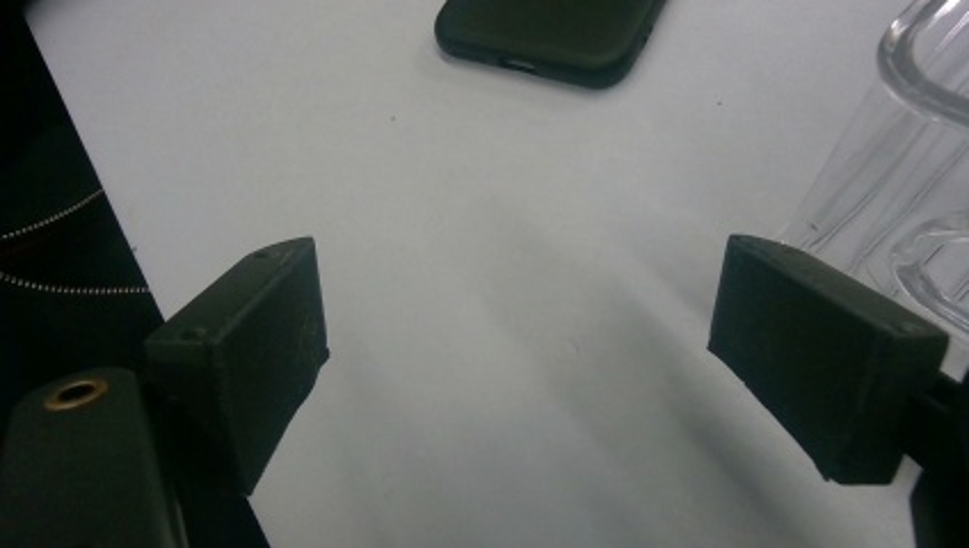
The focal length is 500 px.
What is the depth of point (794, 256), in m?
0.083
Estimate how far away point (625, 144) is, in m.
0.155
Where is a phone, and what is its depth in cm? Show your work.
Location: (570, 39)
Endpoints: (439, 44), (643, 44)
Apparent span = 643 - 439 = 204 px
True span: about 7.3 cm
Distance = focal length * true span / apparent span = 500 * 7.3 / 204 = 17.9 cm
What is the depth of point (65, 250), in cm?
25.6
